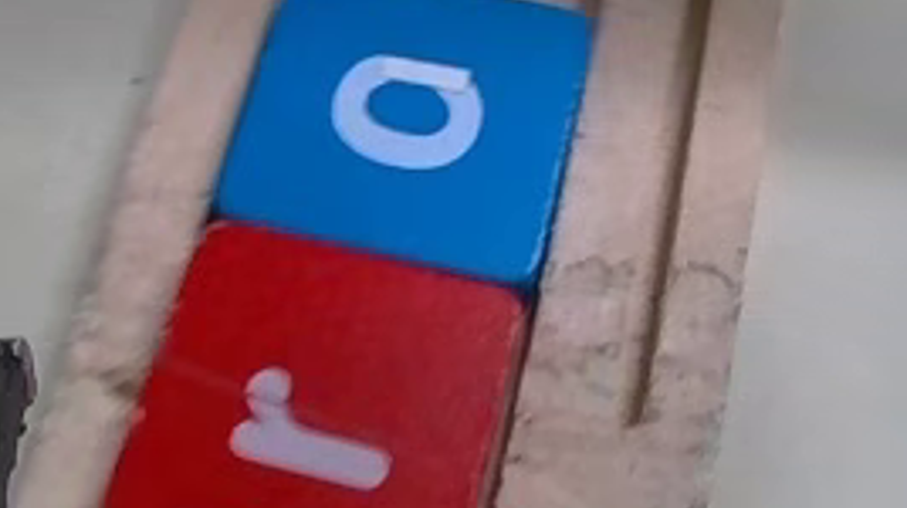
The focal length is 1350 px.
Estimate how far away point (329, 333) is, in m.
0.133
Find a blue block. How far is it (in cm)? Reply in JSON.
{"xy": [411, 110], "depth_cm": 14.8}
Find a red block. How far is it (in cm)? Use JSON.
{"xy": [319, 421], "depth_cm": 12.8}
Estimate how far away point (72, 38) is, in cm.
16.1
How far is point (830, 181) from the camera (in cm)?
15.3
